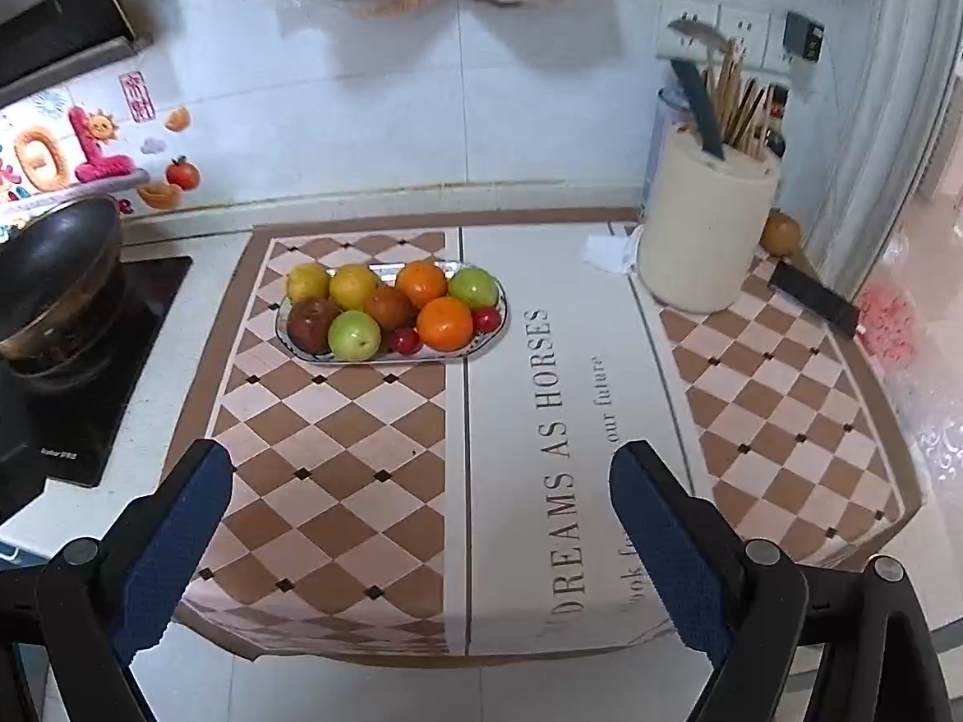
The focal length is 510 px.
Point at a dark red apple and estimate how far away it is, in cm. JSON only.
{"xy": [313, 322], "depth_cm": 55.3}
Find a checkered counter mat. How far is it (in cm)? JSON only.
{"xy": [332, 486], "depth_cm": 47.7}
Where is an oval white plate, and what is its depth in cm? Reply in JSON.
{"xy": [496, 334], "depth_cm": 55.8}
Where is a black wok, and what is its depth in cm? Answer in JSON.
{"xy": [40, 273], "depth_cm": 64.4}
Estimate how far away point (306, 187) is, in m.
0.753
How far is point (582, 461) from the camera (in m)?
0.470
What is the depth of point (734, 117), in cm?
46.8
